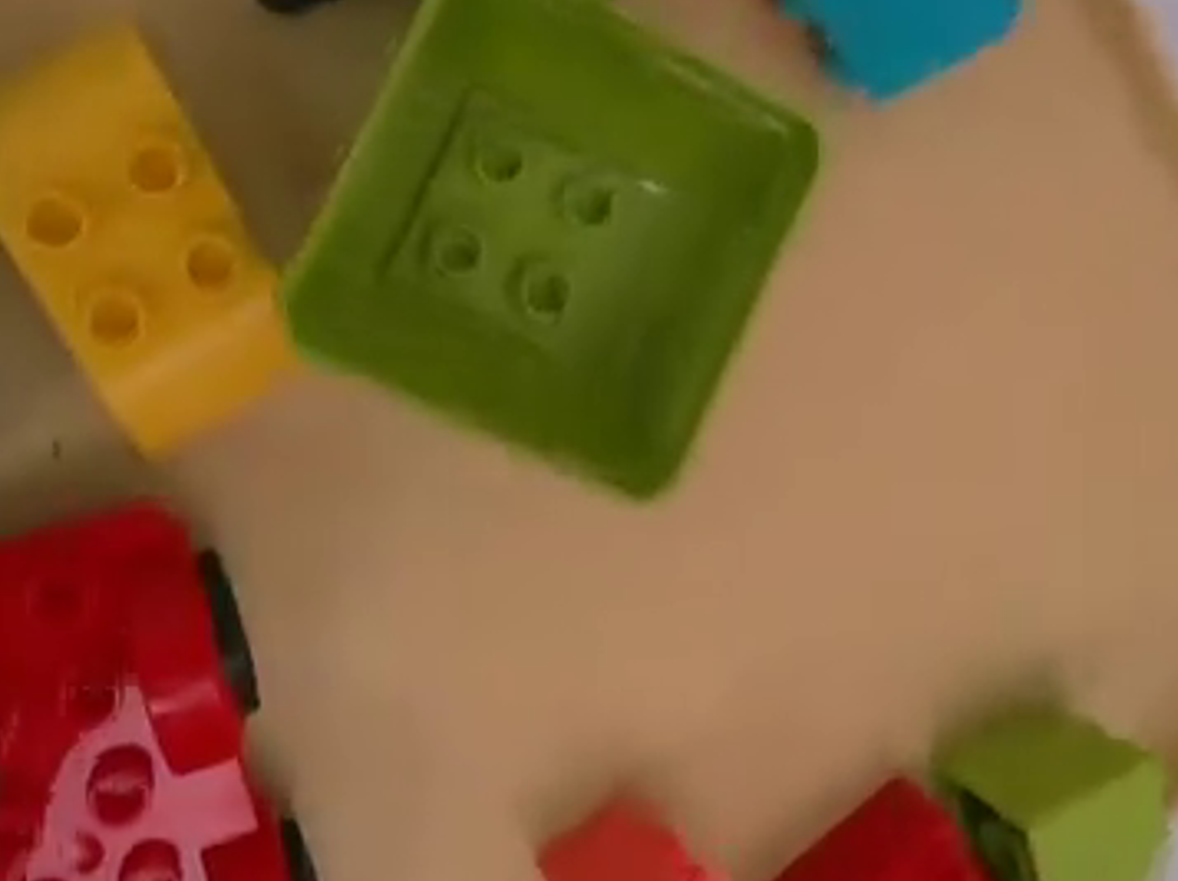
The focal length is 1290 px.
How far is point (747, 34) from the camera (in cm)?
24.2
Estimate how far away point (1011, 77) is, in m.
0.26
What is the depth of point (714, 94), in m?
0.19
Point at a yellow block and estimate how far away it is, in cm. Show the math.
Pixel: (87, 173)
Opposite edges: (32, 72), (226, 417)
Span in the image = √((226 - 32)² + (417 - 72)²) = 396 px
Actual span ≈ 6.1 cm
Distance = focal length · actual span / span in the image = 1290 · 6.1 / 396 = 19.9 cm
